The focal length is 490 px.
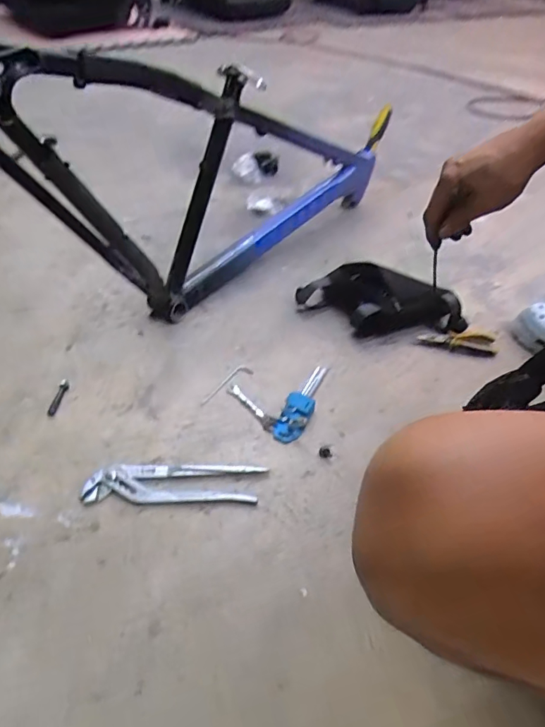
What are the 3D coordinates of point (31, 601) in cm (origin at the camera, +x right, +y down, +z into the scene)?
(-27.6, 27.2, 54.0)

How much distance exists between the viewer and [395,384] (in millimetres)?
855

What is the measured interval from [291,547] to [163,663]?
19.5 cm

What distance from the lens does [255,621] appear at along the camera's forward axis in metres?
0.53

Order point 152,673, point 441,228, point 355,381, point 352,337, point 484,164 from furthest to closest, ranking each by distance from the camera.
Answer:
point 352,337 → point 355,381 → point 441,228 → point 484,164 → point 152,673

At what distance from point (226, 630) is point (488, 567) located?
15.30 inches

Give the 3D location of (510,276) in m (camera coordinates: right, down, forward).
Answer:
(0.534, -0.193, 1.144)

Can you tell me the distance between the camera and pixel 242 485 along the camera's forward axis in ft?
2.18

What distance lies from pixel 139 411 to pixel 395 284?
20.81 inches

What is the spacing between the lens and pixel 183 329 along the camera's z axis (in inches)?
35.76

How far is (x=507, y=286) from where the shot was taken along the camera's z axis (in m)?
1.12

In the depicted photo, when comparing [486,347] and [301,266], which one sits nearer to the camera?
[486,347]

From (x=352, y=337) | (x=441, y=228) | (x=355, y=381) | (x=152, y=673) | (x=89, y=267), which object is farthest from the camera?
(x=89, y=267)

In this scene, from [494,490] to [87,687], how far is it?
1.529ft

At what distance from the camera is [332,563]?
23.22 inches

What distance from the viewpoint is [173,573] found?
57.2 centimetres

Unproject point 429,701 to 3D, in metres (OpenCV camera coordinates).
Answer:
(0.160, 0.343, 0.481)

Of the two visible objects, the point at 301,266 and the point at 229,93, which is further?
the point at 301,266

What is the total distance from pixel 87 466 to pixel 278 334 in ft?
1.36

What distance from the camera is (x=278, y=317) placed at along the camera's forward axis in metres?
0.97

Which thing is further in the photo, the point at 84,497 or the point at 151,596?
the point at 84,497

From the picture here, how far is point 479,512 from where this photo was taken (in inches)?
9.18

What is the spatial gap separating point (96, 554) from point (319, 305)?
0.61 meters
